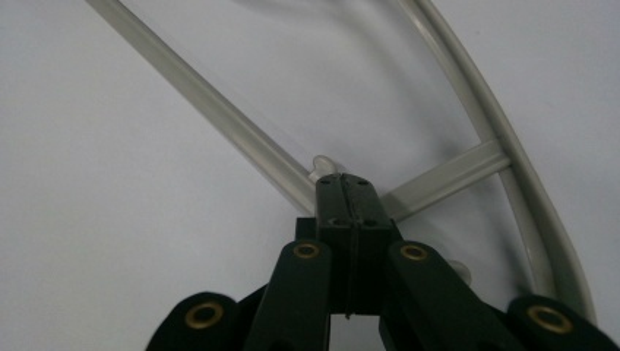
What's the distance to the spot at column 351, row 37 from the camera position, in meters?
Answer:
0.143 meters.
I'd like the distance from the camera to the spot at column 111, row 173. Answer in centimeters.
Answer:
13.0 centimeters.
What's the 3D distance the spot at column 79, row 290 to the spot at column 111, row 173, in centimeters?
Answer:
4.6 centimeters.
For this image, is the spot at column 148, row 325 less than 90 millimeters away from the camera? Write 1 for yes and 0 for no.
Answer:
0
